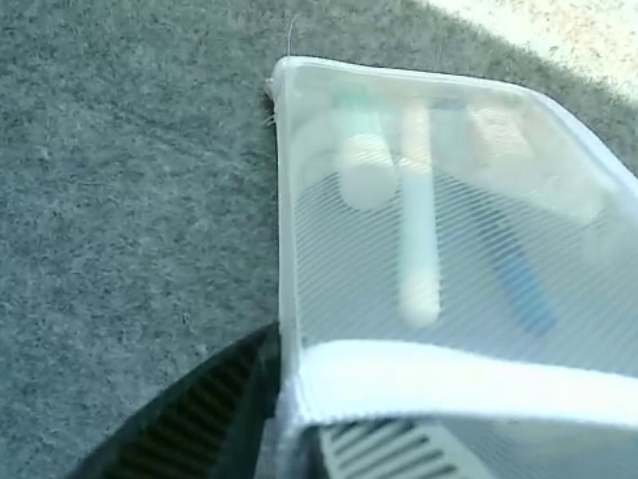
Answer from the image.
Prompt: Which of the surface at (x=395, y=52) and the surface at (x=364, y=368) is at the front, depth-wise?
Response: surface at (x=364, y=368)

Prompt: distance from camera to the surface at (x=28, y=137) (centimetres)?
Response: 27.6

Prompt: distance camera the surface at (x=606, y=42)
Report lengths in centimetres.
Response: 29.0

Prompt: Find the depth of the surface at (x=583, y=29). Report lengths in centimetres.
Response: 29.0

Prompt: Could you work out the distance between the surface at (x=622, y=170) and the surface at (x=583, y=29) (centimetres)?
Response: 7.0

Prompt: Tell me the distance between the camera and the surface at (x=450, y=172). Report lengths in centimetres.
Response: 26.5

